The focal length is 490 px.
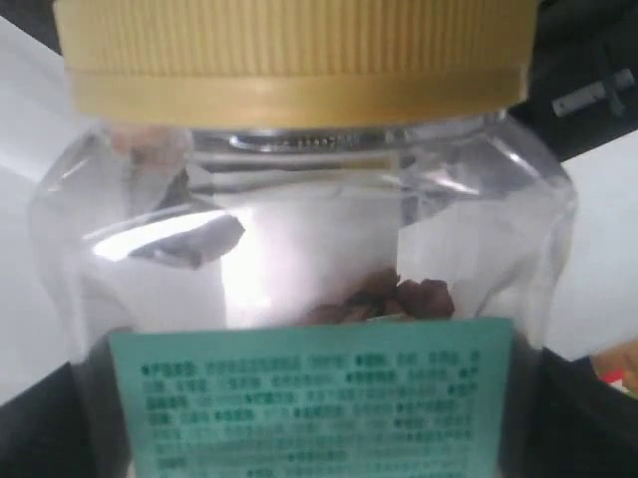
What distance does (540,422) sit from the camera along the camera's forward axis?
8.8 centimetres

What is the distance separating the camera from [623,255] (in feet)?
1.819

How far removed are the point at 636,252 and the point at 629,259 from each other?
10 mm

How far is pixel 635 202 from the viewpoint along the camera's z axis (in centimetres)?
56.7

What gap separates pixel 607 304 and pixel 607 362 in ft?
0.237

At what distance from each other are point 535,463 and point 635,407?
0.076 ft

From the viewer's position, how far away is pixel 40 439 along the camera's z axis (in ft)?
0.222

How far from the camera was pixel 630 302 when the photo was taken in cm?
52.3

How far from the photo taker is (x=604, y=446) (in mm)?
69

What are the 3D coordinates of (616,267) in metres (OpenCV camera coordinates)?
(0.333, 0.056, 0.553)

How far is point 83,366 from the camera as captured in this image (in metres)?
0.083

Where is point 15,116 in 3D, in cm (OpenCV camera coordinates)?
(-22.6, -7.6, 37.1)

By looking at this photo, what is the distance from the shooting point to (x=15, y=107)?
14.43 inches

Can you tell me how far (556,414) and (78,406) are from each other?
7.8 centimetres

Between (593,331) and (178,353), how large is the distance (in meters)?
0.573

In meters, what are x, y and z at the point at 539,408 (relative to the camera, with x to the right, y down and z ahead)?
(0.040, 0.034, 0.088)

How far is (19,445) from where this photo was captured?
0.066 meters
